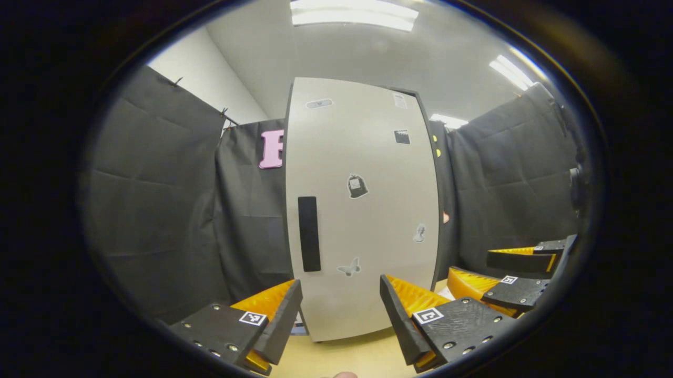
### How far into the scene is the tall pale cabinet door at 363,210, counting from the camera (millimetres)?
approximately 366 millimeters

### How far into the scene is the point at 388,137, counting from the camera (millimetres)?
approximately 393 millimeters

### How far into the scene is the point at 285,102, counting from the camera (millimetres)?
approximately 2392 millimeters

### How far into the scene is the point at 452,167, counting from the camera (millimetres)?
approximately 1088 millimeters

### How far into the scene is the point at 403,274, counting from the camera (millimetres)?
approximately 360 millimeters

